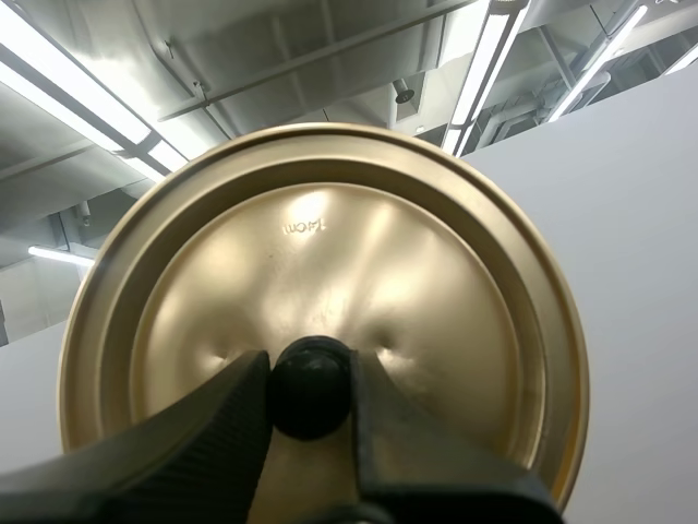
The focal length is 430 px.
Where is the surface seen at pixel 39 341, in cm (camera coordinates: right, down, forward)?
(-35.7, 9.0, 47.2)

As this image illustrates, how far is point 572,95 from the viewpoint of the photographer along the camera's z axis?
396.0cm

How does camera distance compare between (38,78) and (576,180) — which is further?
(38,78)

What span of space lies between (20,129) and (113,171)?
1.854 feet

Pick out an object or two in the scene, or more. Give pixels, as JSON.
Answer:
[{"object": "gold domed lid", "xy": [328, 251]}]

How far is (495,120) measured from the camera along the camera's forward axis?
4481 mm

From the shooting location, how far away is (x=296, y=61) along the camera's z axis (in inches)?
84.88

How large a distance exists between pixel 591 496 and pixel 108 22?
2.146m

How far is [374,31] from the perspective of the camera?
2.097 meters

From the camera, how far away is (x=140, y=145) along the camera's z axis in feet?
2.843

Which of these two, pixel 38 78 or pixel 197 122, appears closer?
pixel 38 78

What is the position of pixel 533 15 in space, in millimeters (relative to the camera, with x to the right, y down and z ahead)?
(1040, -1440, 2465)

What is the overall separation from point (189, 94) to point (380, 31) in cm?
102.1

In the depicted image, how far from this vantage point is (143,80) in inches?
78.44

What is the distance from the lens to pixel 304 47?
207.4 cm

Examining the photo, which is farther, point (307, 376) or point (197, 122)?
point (197, 122)

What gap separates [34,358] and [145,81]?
1.917m

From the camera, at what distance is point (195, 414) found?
8.5cm
